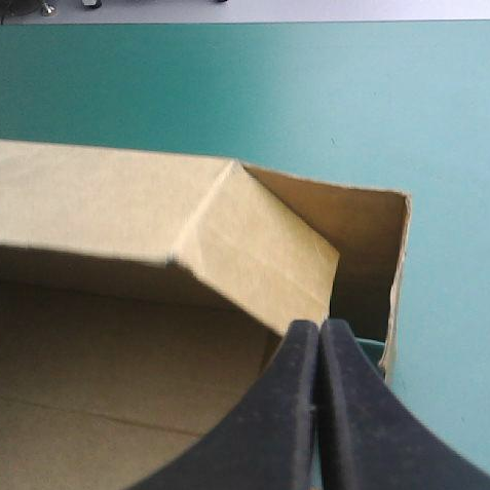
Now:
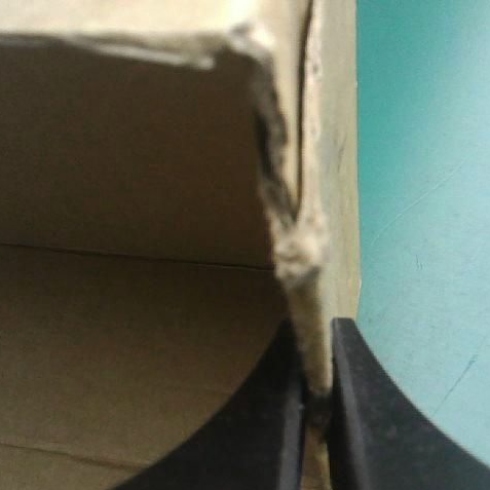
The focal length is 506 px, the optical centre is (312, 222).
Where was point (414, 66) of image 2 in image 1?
[239, 148]
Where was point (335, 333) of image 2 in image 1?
on the gripper
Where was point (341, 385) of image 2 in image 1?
on the gripper
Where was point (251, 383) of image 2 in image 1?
on the gripper
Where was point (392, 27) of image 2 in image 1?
[218, 125]
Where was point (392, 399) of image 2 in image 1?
on the gripper
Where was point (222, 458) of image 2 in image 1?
on the gripper
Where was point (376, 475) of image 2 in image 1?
on the gripper
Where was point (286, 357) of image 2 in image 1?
on the gripper
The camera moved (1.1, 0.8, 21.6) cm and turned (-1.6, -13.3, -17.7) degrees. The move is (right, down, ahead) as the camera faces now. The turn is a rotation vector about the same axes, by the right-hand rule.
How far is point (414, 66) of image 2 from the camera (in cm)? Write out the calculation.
Match in image 1: (239, 148)
Lens distortion: small
Without the rotation = (239, 148) rotated by (1.6, 13.3, 17.7) degrees = (383, 133)
Disparity in y = 133 − 66 = 67 px
Pixels from centre = 133 − 222 = -89 px
Depth = (focal length × move down − pixels from centre × move ahead) ÷ disparity = (506 × 0.8 − (-89) × 21.6) ÷ 67 = (404.8 − (-1922.4)) ÷ 67 = 2327.2 ÷ 67 = 34.7 cm
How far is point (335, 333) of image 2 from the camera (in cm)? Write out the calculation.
Match in image 1: it moves with the camera, so can't triangulate
Depth ≈ 10.8 cm
